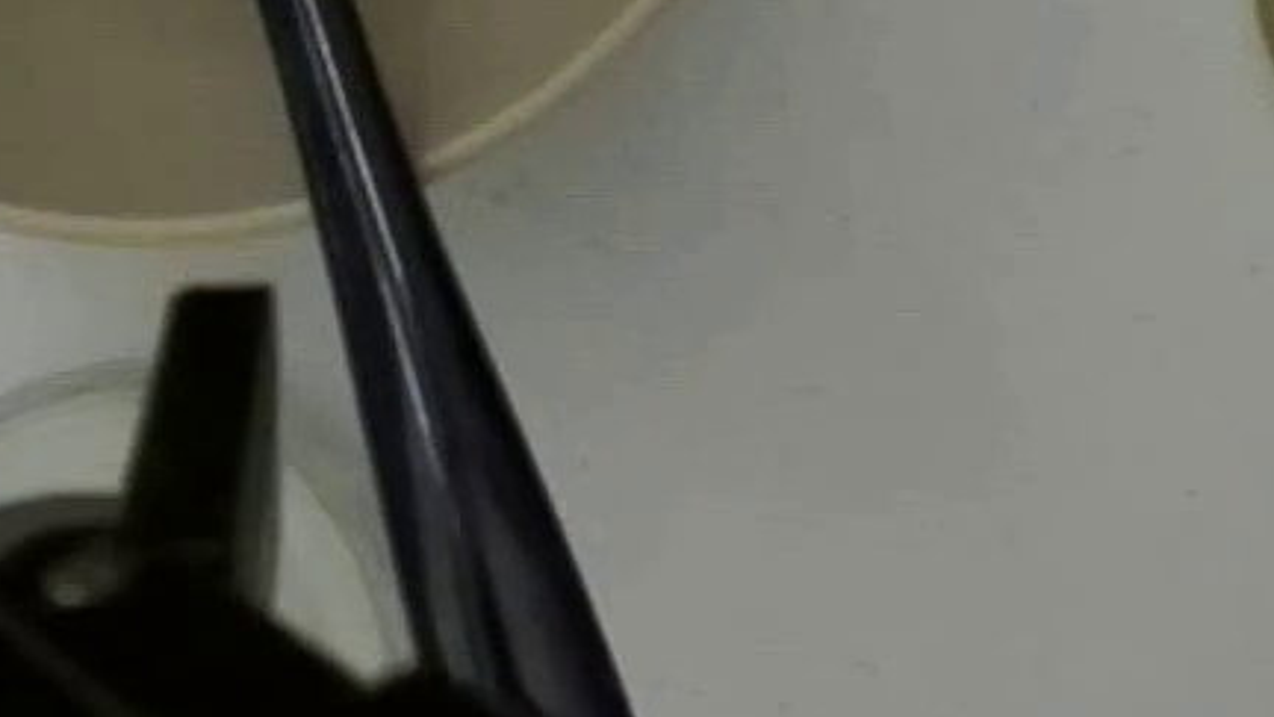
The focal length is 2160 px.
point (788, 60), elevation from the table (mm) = 0
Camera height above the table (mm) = 300
